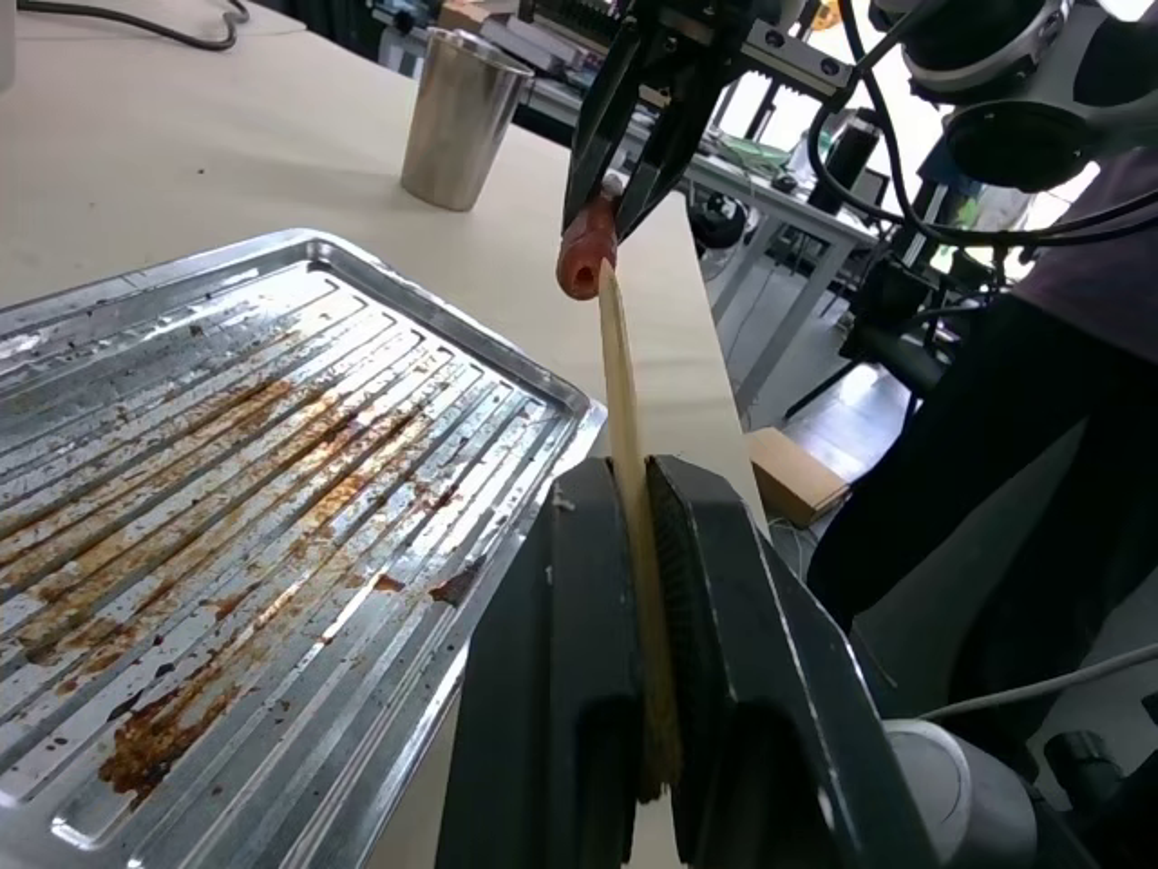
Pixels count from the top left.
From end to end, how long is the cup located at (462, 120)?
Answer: Best guess, 104 millimeters.
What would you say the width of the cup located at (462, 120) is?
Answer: Something like 58 millimeters.
